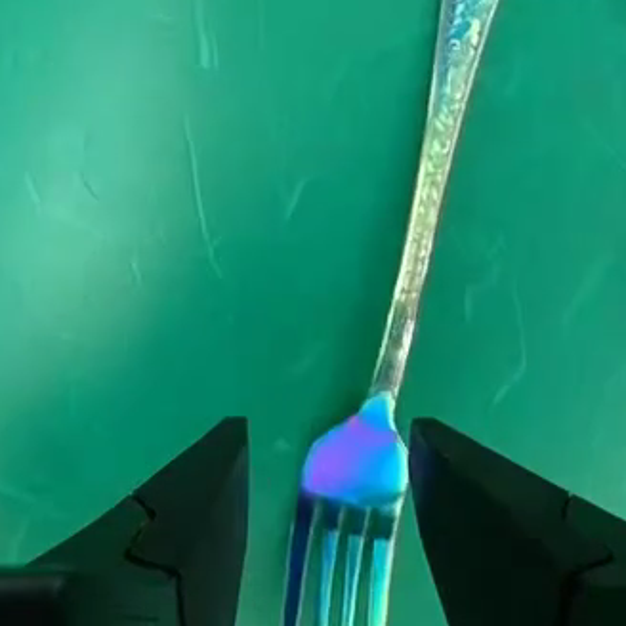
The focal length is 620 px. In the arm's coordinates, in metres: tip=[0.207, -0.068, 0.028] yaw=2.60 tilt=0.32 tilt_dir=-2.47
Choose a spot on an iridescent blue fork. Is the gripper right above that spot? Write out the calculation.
Iridescent blue fork: at (392, 388)
Going straight down, the gripper lands at: (300, 412)
Offset right in the picture ≈ 0.022 m
Offset up in the picture ≈ 0.005 m
Picture right, in the arm's axes = (cos(yaw), sin(yaw)) = (cos(2.60), sin(2.60)) = (-0.857, 0.516)
Picture up, in the arm's axes = (-sin(yaw), cos(yaw)) = (-0.516, -0.857)
Move = offset right × picture right + offset up × picture up = 0.022 × (-0.857, 0.516) + 0.005 × (-0.516, -0.857) = (-0.021, 0.007) m
Target = tip + move = (0.207, -0.068) + (-0.021, 0.007) = (0.186, -0.061) m
Length of the move = √((-0.021)² + 0.007²) = 0.022 m
Lined up (within 0.02 m)? 0.022 ≥ 0.02, so no
